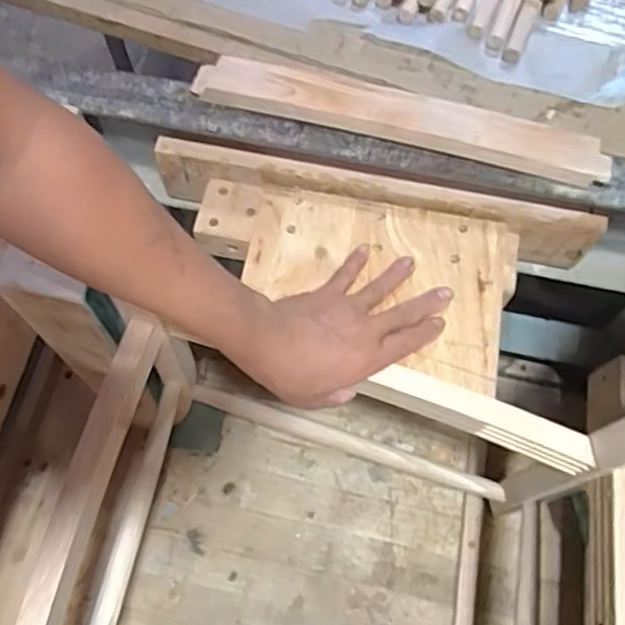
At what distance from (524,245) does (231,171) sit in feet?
1.01

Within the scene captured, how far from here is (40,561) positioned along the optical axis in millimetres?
456

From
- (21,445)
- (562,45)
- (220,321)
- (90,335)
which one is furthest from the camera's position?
(21,445)

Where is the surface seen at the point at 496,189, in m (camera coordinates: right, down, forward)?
(0.175, -0.117, 0.604)

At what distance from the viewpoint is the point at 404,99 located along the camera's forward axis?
59.2cm

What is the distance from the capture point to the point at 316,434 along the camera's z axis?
2.480 feet

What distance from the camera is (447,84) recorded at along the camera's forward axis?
2.351 feet

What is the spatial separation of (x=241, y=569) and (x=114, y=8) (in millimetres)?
731

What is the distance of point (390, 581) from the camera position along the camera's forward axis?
85.3 cm

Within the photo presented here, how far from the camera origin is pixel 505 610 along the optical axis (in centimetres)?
84.9

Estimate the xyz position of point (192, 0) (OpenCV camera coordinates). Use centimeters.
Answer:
(-14.2, -36.9, 74.6)

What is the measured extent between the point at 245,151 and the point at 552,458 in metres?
0.40

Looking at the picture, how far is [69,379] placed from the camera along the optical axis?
0.90 metres

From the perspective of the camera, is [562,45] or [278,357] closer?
[278,357]

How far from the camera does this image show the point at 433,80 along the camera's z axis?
2.352 ft

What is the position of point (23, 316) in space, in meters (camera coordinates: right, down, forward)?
(-0.259, 0.003, 0.559)

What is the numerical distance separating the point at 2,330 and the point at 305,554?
1.708 feet

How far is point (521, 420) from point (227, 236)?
0.32m

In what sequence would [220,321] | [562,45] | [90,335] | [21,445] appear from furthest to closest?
[21,445], [562,45], [90,335], [220,321]

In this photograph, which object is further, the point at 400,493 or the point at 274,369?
the point at 400,493

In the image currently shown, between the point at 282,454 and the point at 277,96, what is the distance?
0.52m

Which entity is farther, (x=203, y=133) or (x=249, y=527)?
(x=249, y=527)

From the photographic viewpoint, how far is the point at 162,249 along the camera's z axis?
0.40 m
